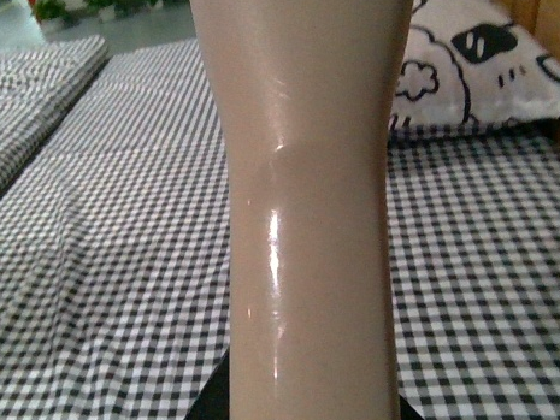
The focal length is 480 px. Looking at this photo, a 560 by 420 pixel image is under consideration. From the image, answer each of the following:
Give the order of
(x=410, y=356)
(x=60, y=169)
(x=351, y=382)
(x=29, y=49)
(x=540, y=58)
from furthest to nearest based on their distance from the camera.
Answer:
(x=29, y=49), (x=60, y=169), (x=540, y=58), (x=410, y=356), (x=351, y=382)

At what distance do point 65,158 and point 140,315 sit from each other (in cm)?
55.3

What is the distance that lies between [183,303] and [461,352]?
13.30 inches

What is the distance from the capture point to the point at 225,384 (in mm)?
76

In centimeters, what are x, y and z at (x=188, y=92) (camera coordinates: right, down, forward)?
(-22.1, -28.2, 115.9)

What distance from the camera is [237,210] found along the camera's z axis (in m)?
0.07

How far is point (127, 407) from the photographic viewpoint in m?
0.51

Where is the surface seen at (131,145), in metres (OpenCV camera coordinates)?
(-0.313, -0.137, 1.003)

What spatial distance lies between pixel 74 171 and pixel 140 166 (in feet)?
0.51

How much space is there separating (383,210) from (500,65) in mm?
722

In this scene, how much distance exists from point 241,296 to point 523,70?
74.2cm

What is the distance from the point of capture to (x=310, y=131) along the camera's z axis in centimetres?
7.3

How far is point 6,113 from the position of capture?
3.681 ft

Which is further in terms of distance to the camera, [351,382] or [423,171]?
[423,171]

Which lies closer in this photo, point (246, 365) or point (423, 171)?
point (246, 365)

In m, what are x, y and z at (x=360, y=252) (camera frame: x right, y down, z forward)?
(0.011, 0.006, 0.069)

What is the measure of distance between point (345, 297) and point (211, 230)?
2.214ft

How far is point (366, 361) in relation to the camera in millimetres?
65

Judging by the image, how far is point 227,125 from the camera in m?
0.08

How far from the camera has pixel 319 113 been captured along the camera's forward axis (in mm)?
73

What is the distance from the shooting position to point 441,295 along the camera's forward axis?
56.2 cm

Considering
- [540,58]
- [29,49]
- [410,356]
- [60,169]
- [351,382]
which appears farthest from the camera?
[29,49]

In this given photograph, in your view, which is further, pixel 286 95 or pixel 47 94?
pixel 47 94
